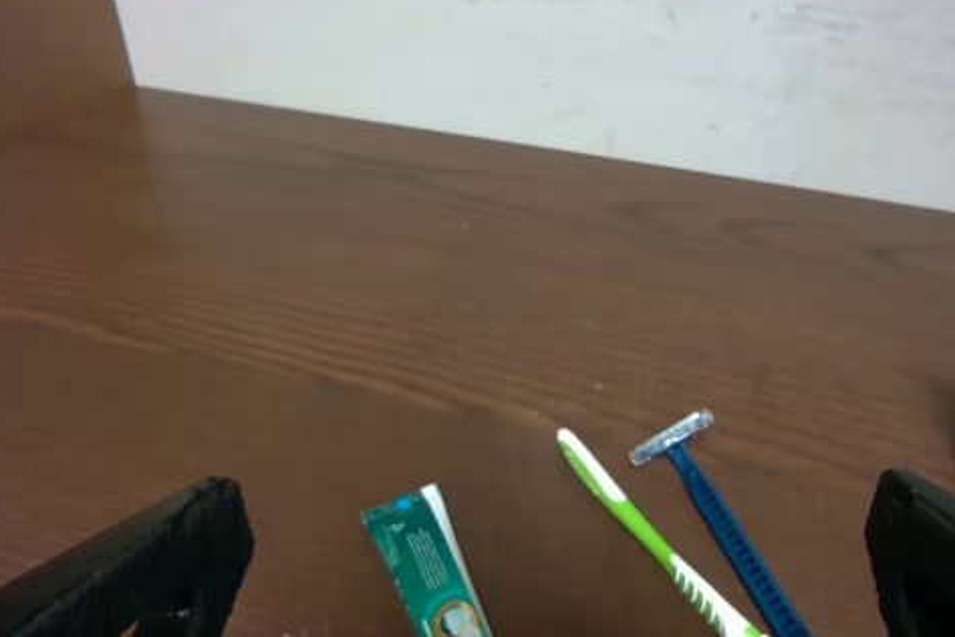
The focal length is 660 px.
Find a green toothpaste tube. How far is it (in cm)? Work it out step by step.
Position in the image: (410, 527)
Edge pixels: (398, 585), (461, 560)
Size in the image = sqrt((461 - 398)^2 + (585 - 560)^2) = 68 px
Physical size ≈ 2.5 cm
Depth = focal length * physical size / size in the image = 660 * 2.5 / 68 = 24.3 cm
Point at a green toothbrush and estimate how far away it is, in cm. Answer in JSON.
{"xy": [714, 607], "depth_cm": 24.5}
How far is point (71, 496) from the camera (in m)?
0.274
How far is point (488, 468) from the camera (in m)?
0.305
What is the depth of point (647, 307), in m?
0.422
